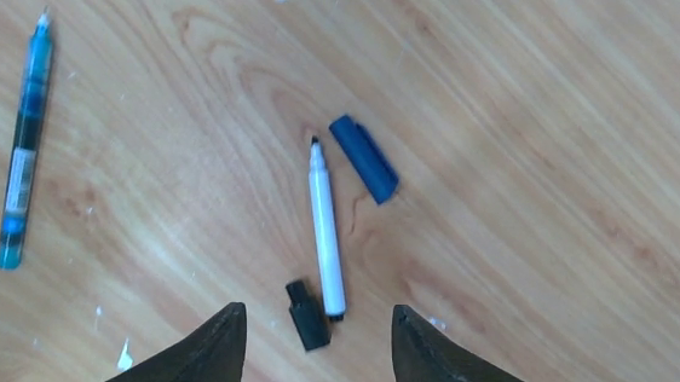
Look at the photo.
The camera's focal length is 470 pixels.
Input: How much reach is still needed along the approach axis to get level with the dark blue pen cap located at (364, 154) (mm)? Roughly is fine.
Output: 86 mm.
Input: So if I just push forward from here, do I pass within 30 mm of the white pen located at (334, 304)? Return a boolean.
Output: False
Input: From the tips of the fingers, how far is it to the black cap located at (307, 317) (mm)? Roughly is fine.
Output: 72 mm.
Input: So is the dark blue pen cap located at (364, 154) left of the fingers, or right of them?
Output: Right.
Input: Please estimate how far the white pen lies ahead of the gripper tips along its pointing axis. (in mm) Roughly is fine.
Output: 43 mm.
